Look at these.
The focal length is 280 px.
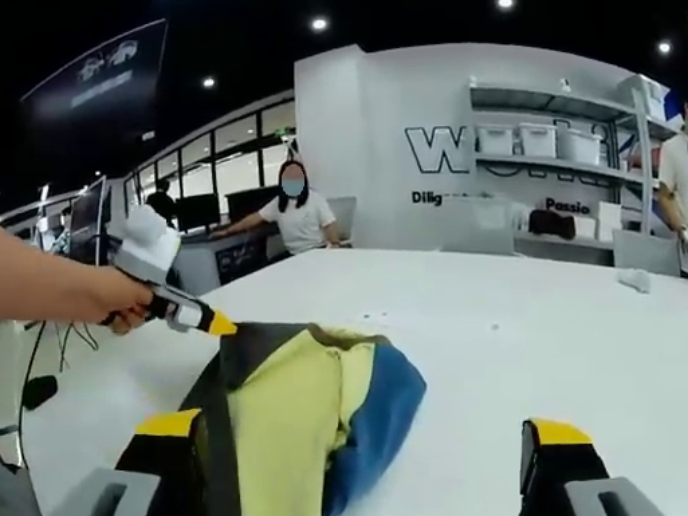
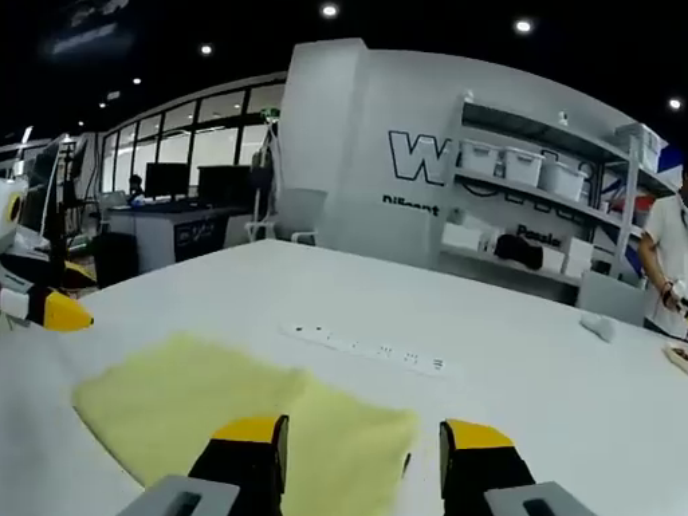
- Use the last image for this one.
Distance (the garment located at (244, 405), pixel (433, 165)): 252 cm
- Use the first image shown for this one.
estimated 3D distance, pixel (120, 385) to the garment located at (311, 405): 32 cm
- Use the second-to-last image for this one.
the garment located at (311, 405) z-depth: 26 cm
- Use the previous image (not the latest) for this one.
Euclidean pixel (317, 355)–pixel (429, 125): 257 cm
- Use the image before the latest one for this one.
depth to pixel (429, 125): 237 cm
